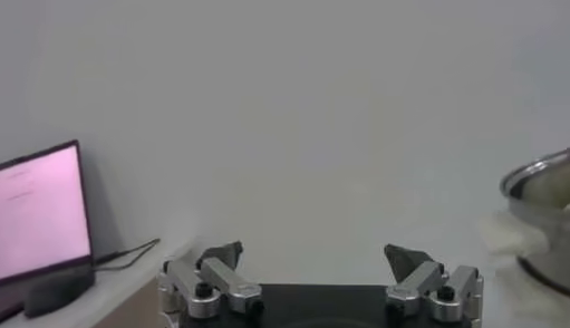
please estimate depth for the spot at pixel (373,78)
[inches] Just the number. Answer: 24.8
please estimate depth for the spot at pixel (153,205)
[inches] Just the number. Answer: 28.8
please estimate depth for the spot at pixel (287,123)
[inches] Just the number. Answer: 26.3
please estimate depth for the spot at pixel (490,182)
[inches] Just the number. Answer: 24.0
